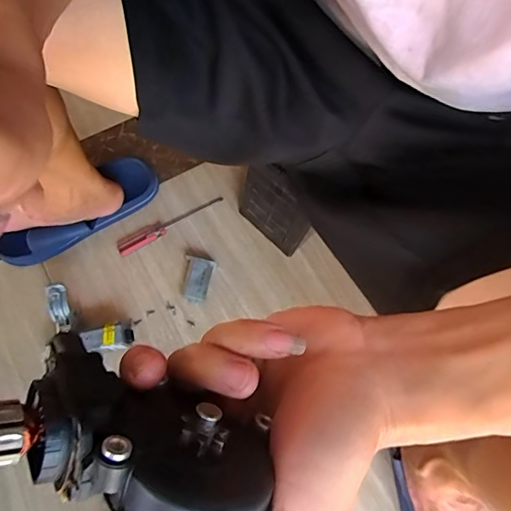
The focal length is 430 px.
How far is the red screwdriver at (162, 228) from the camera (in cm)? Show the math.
Edges: (118, 252), (221, 196)
Actual size across the view ~ 19.8 cm
Size in the image = sqrt((221 - 118)**2 + (252 - 196)**2) = 117 px
Distance = focal length * actual size / size in the image = 430 * 19.8 / 117 = 72.8 cm
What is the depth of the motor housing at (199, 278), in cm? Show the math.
Edges: (202, 254), (195, 303)
Actual size across the view ~ 7.8 cm
Size in the image = sqrt((202 - 195)**2 + (303 - 254)**2) = 49 px
Distance = focal length * actual size / size in the image = 430 * 7.8 / 49 = 68.4 cm
